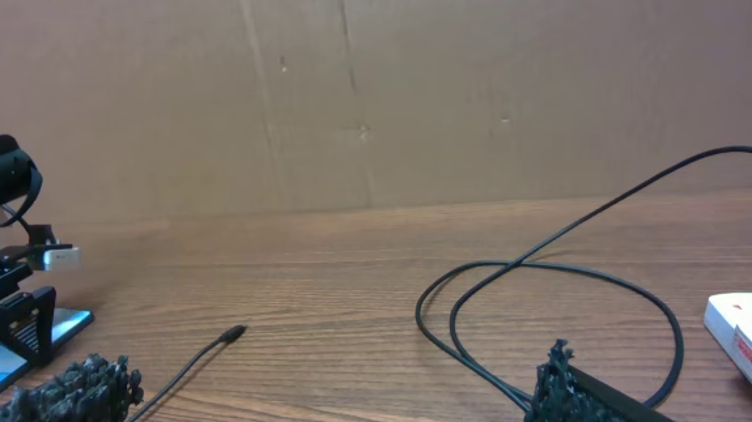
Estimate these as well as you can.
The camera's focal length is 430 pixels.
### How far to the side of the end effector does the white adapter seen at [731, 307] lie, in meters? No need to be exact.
Right: 0.29 m

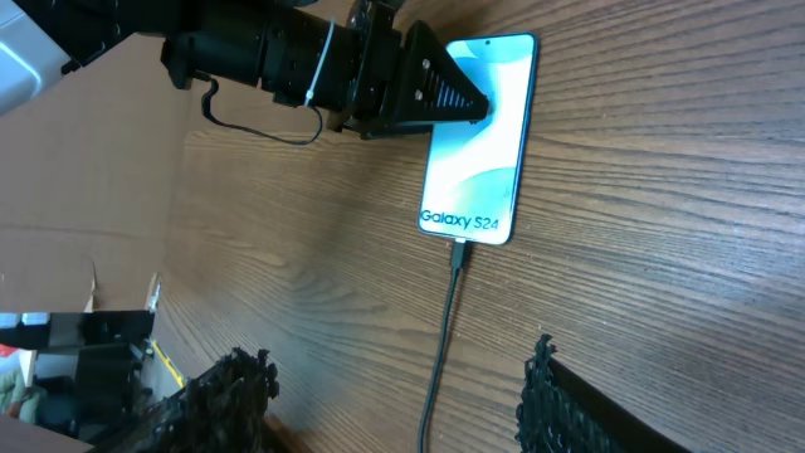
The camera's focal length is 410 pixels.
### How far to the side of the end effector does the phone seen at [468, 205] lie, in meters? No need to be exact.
Right: 0.05 m

